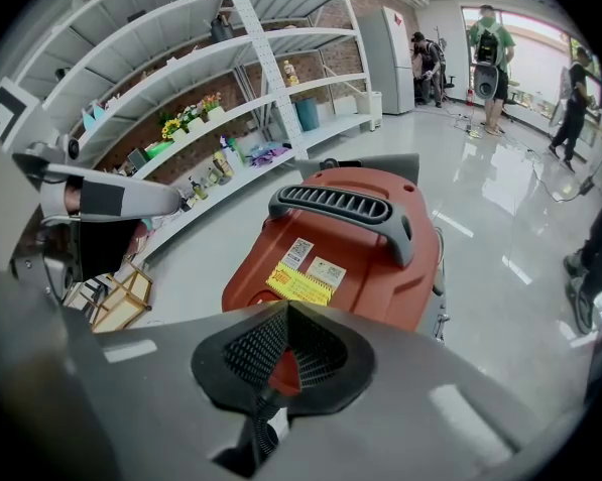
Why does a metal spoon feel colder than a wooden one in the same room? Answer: Metal conducts heat away from your hand faster than wood does, so it feels colder even at the same temperature.
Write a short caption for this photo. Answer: A wide-angle view from a gripper shows a red machine with a grey handle beside white shelves, with people in the background.
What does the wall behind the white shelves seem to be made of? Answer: The wall behind the shelves seems to be made of brick.
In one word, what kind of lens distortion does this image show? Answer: Fisheye
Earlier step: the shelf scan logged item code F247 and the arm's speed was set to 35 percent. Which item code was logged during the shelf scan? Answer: The shelf scan logged item code F247.
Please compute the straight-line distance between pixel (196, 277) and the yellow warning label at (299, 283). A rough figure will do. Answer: 834mm
